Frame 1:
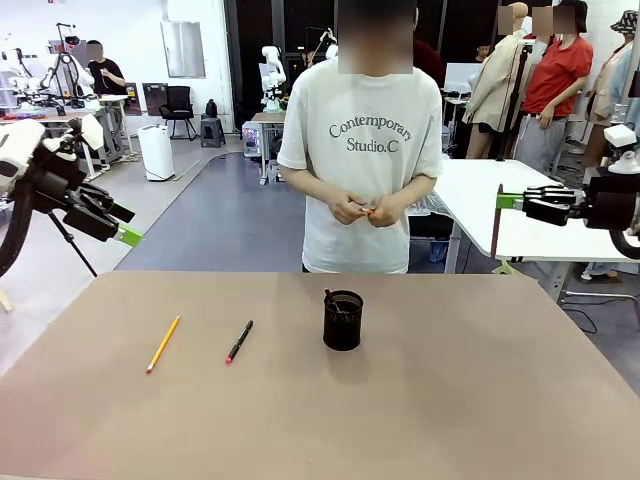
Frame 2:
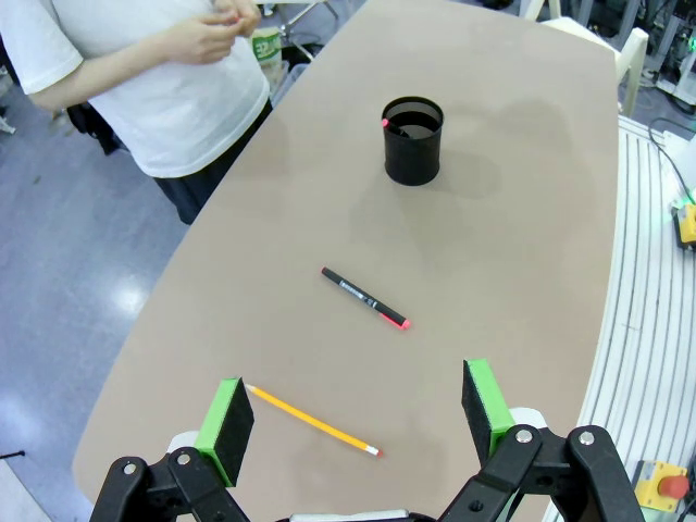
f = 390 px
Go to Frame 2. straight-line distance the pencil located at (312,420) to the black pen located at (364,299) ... 0.161 m
